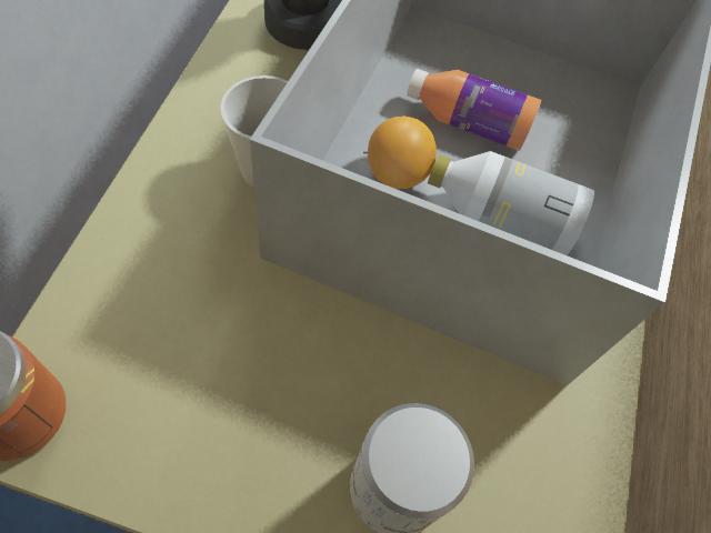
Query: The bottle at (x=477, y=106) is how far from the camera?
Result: 648 millimetres
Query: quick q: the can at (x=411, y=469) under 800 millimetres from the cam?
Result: yes
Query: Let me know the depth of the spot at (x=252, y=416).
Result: 527 millimetres
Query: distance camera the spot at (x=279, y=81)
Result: 590 millimetres
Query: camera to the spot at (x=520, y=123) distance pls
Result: 643 millimetres
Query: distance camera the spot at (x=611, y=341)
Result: 478 millimetres
